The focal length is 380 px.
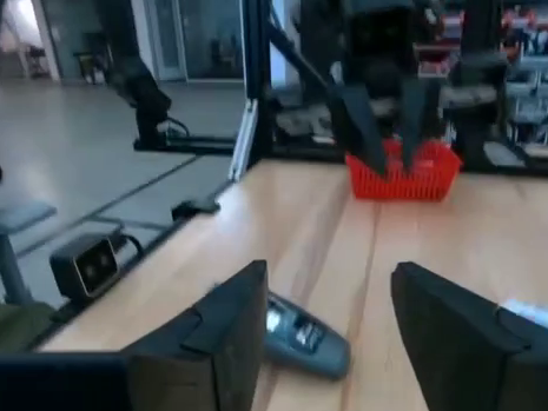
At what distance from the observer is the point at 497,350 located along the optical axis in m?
0.058

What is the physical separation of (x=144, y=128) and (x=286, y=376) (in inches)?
24.66

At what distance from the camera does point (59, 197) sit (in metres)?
2.345

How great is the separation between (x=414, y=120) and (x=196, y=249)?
269 mm

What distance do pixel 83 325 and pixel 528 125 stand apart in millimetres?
2158

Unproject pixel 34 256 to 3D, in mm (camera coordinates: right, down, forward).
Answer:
(-1093, 233, 1793)

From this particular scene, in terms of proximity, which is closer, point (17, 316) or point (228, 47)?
point (17, 316)

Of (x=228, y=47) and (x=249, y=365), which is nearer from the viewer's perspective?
(x=249, y=365)

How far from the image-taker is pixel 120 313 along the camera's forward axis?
0.329 meters

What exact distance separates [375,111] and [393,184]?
9.22 inches

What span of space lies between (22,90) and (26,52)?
1.626 feet

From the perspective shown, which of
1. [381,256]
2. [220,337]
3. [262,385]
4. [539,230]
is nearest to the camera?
[220,337]

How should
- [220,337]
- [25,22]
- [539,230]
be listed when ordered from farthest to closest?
[25,22]
[539,230]
[220,337]

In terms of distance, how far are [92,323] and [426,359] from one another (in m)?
0.306

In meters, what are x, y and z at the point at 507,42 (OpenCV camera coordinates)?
(1.083, -0.755, 1.723)

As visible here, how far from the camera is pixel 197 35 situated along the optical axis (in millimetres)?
4197

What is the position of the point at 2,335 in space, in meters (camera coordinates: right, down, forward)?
(-0.222, 0.107, 0.321)

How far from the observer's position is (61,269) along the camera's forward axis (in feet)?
1.056

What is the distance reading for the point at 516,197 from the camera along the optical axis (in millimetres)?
514

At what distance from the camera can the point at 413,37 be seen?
11.22 inches

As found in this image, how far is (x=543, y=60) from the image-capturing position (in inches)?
67.67

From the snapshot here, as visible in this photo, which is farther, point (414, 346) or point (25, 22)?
point (25, 22)

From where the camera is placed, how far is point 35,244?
6.140 feet
